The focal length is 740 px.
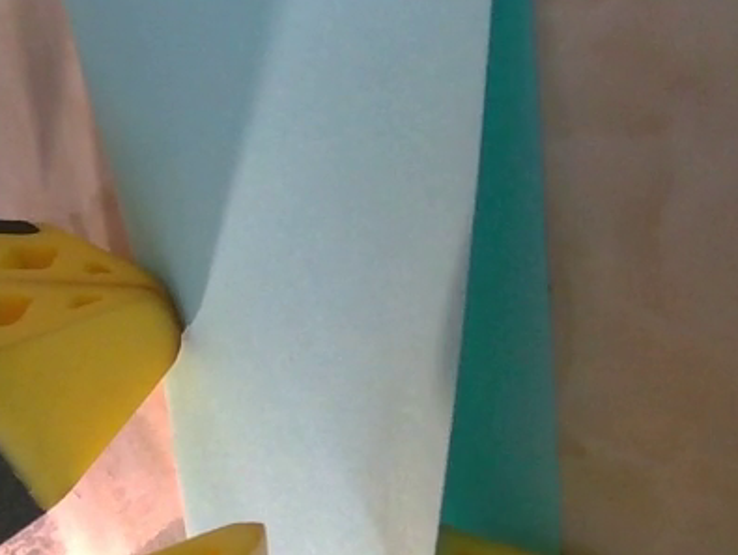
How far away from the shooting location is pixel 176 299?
14.1cm

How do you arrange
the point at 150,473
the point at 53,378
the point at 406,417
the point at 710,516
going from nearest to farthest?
1. the point at 710,516
2. the point at 406,417
3. the point at 53,378
4. the point at 150,473

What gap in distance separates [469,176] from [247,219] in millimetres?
46

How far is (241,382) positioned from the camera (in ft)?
0.425

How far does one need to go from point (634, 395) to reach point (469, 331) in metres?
0.020

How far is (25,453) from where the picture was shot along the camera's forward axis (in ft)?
0.392

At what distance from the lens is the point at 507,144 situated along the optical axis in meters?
0.073

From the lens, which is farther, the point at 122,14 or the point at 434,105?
the point at 122,14

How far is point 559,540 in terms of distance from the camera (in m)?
0.083

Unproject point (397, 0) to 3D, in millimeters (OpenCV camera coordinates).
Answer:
(3, -29, 78)

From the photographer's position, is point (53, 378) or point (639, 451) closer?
point (639, 451)

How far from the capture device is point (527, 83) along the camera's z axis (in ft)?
0.227

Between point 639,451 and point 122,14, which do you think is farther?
point 122,14

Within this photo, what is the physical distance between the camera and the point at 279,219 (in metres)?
0.106

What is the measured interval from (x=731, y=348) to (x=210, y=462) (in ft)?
0.375

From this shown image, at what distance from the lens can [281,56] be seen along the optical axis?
3.73 inches

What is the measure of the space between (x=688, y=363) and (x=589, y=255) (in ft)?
0.042

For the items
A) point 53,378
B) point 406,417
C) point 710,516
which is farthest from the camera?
point 53,378

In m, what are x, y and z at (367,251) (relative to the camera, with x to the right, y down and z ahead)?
(0.000, -0.003, 0.094)

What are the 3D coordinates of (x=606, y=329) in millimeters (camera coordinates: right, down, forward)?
(22, 5, 71)

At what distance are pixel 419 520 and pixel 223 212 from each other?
56 mm

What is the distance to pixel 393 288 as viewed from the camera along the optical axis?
9.2cm

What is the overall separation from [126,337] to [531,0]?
94 millimetres
